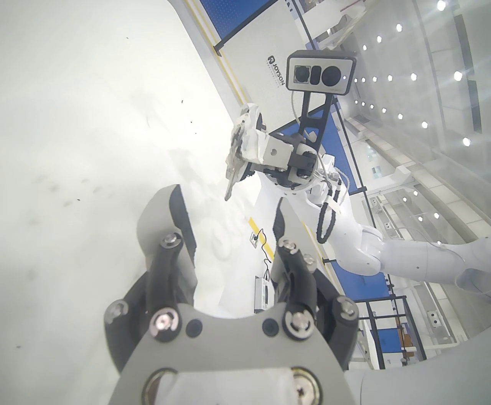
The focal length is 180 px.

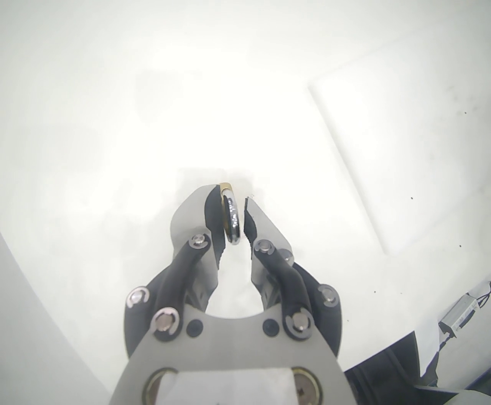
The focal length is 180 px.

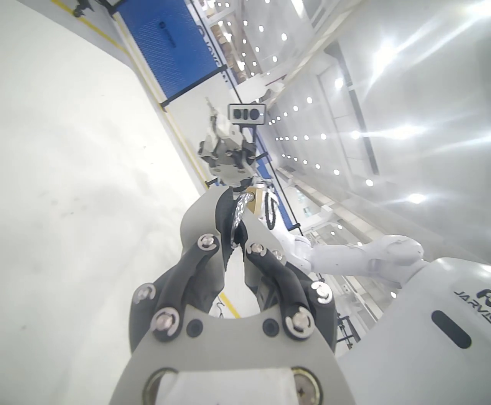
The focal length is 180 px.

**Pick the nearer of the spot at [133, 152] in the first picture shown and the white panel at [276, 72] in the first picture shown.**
the spot at [133, 152] in the first picture shown

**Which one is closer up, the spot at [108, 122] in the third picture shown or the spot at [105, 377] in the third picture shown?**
the spot at [105, 377] in the third picture shown

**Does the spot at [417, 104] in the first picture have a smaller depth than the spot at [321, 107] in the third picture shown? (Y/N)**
Y

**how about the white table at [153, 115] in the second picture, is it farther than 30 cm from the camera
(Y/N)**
N

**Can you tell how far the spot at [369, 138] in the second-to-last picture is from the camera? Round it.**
18 cm

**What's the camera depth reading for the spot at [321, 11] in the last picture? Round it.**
379 cm

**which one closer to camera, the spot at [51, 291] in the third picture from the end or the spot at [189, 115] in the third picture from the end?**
the spot at [51, 291] in the third picture from the end

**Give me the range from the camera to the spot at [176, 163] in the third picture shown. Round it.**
64 cm

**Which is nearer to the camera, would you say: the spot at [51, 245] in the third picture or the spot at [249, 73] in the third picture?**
the spot at [51, 245] in the third picture

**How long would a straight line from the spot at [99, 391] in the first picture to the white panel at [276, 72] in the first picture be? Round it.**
311 cm

